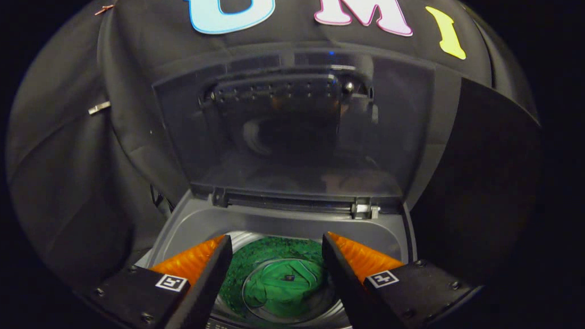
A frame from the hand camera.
1. Give the depth of the spot at (162,59) relative to the camera. Answer in centimetres. Number only.
44.5
2. How far off is the spot at (367,46) from the spot at (130,90)? Answer in centimetres. Number only.
93.3
3. Which one is farther, camera-wise: the spot at (119,193) or the spot at (130,90)?
spot at (119,193)
4. How far is the spot at (119,193) from the spot at (186,62)? Answer in centimetres. Number only.
84.0
5. Under 25 cm from the camera, the spot at (224,32)? Reply YES or NO.
NO
6. From where this photo was taken, how far away is the spot at (186,62)? Answer in centimetres. Number only.
46.9
7. Please estimate how far the spot at (153,140) lies from the spot at (162,59). Answer in centimetres. Number only.
42.3
8. From the camera, how far is the spot at (153,140)? Answer in centimetres. Number only.
67.0
